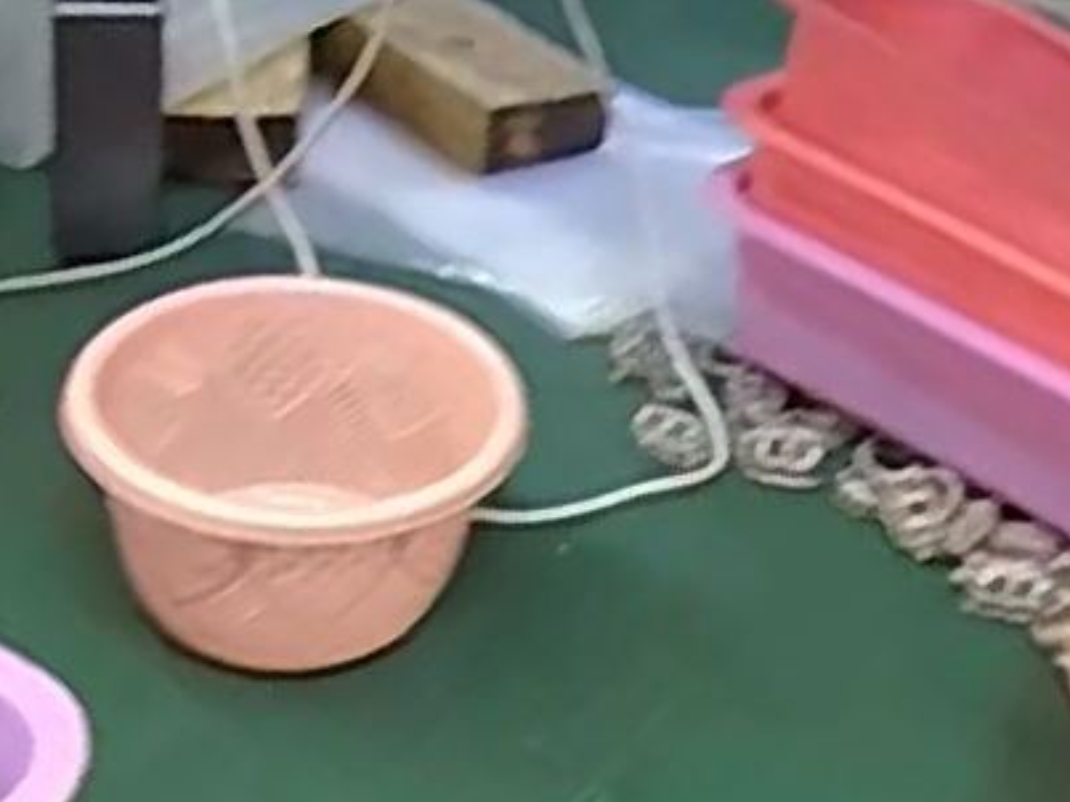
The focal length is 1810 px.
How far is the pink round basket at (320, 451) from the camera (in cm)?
63.5
